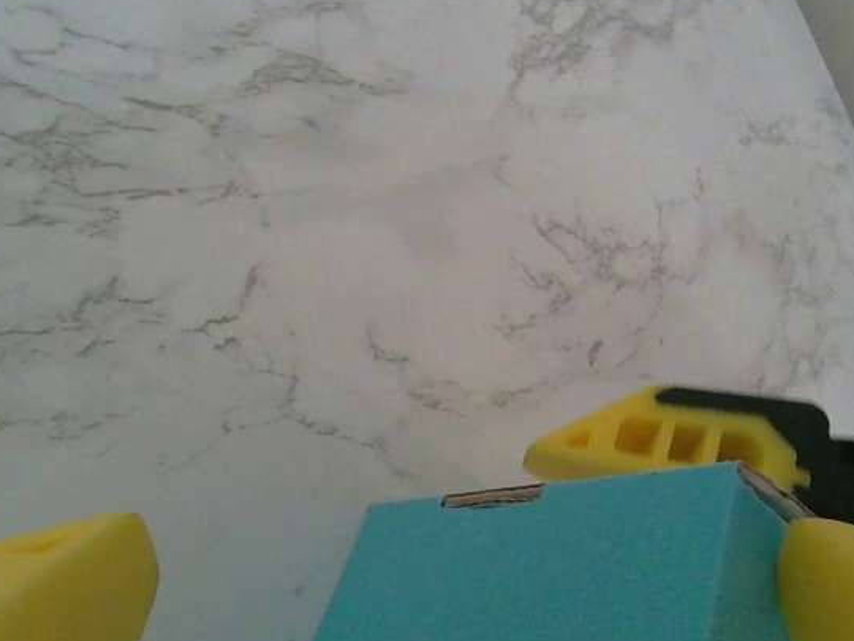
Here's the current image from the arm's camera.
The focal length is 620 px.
1. Measure the gap from the fingertips to the turquoise box near column 555, row 614.
1: 1.1 centimeters
2: 5.4 centimeters
3: 2.5 centimeters
3
